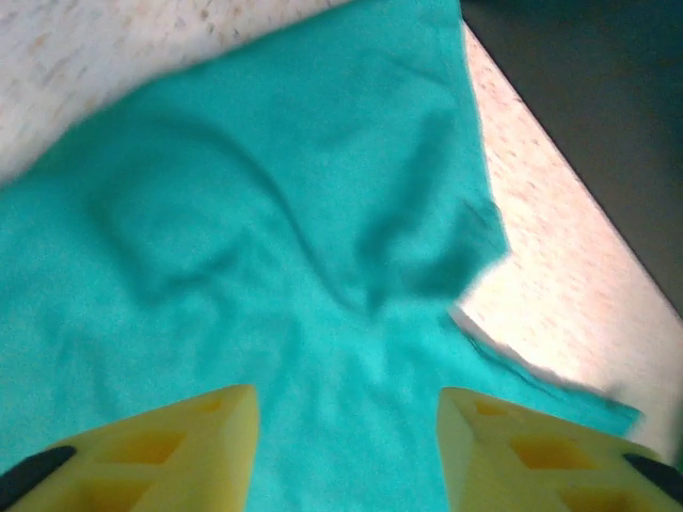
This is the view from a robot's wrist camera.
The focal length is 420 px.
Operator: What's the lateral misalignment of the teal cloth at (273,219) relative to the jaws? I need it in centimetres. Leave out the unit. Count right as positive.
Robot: -2.9
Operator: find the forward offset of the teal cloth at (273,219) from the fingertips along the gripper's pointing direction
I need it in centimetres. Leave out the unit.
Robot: 8.1
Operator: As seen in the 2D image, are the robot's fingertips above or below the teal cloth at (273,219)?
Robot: below
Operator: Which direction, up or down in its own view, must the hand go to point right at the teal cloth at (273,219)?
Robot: up
